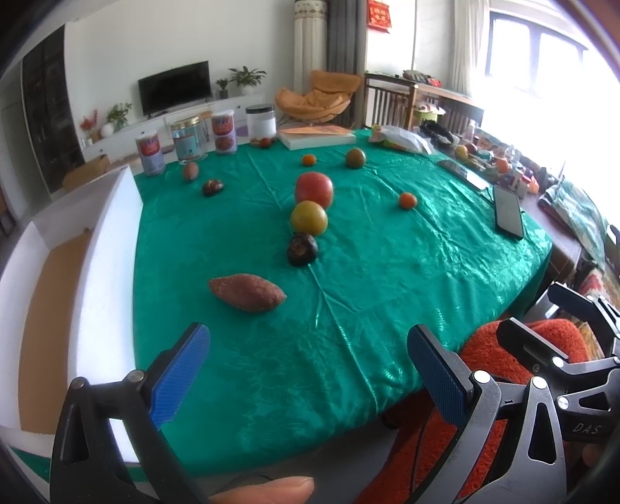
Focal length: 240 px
To set a block down between the big red fruit at pixel column 313, row 186 and the phone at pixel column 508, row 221 in the image, which side of the big red fruit at pixel column 313, row 186 should it go on, right or left?
(A) left
(B) right
Answer: B
If the big red fruit at pixel column 313, row 186 were put where the sweet potato is and the sweet potato where the big red fruit at pixel column 313, row 186 is, would the sweet potato be moving toward the camera?
(A) yes
(B) no
Answer: B
Which way, left or right, is the correct direction to pan the camera to centre the phone?
(A) right
(B) left
Answer: A
If fog creeps into the image from the bottom edge, which of the big red fruit at pixel column 313, row 186 or the sweet potato is swallowed first?
(A) the sweet potato
(B) the big red fruit
Answer: A
Treating the image as a 2D array with row 0 at the bottom, is the sweet potato in a lower-numbered row than the big red fruit at pixel column 313, row 186?
(A) no
(B) yes
Answer: B
If the gripper always grabs whichever remaining object is closest to the camera, would it grab the big red fruit at pixel column 313, row 186 earlier than the sweet potato?
(A) no
(B) yes
Answer: A
